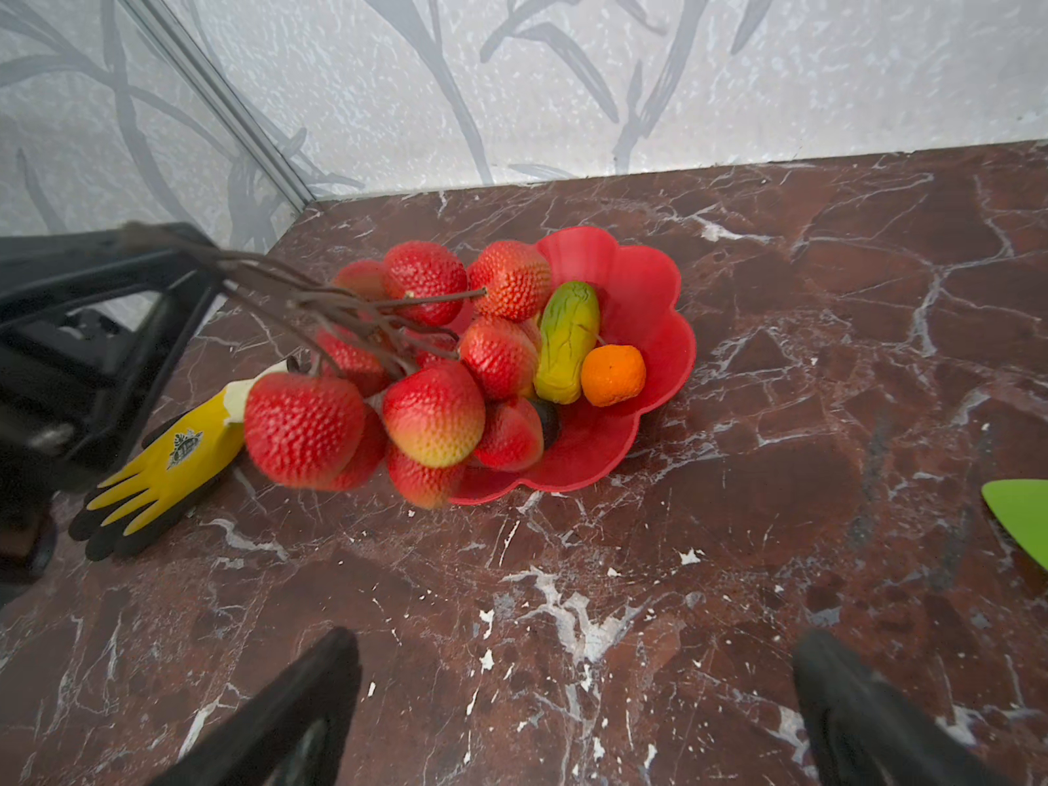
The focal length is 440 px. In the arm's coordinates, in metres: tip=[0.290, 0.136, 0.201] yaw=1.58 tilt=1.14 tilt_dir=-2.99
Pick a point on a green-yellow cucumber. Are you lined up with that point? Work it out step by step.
Green-yellow cucumber: pixel (567, 341)
Going straight down, the gripper lands at: (671, 713)
Gap right in the picture: about -0.042 m
Gap up in the picture: about 0.223 m
Picture right, in the arm's axes = (cos(yaw), sin(yaw)) = (cos(1.58), sin(1.58)) = (-0.009, 1.000)
Picture up, in the arm's axes = (-sin(yaw), cos(yaw)) = (-1.000, -0.009)
Move = gap right * picture right + gap up * picture up = -0.042 * (-0.009, 1.000) + 0.223 * (-1.000, -0.009) = (-0.223, -0.044) m
New position = tip + move = (0.290, 0.136) + (-0.223, -0.044) = (0.067, 0.092) m
Distance to move = sqrt((-0.223)^2 + (-0.044)^2) = 0.227 m
Lined up (within 0.02 m)? 0.227 >= 0.02, so no
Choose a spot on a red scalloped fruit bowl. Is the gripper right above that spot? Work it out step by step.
Red scalloped fruit bowl: pixel (646, 285)
Going straight down, the gripper lands at: (671, 713)
Gap right in the picture: about 0.024 m, after correcting for the viewing angle (in raw pixels, the point is left of the landing spot)
Gap up in the picture: about 0.274 m
Picture right, in the arm's axes = (cos(yaw), sin(yaw)) = (cos(1.58), sin(1.58)) = (-0.009, 1.000)
Picture up, in the arm's axes = (-sin(yaw), cos(yaw)) = (-1.000, -0.009)
Move = gap right * picture right + gap up * picture up = 0.024 * (-0.009, 1.000) + 0.274 * (-1.000, -0.009) = (-0.274, 0.022) m
New position = tip + move = (0.290, 0.136) + (-0.274, 0.022) = (0.016, 0.158) m
Distance to move = sqrt((-0.274)^2 + 0.022^2) = 0.275 m
Lined up (within 0.02 m)? 0.275 >= 0.02, so no
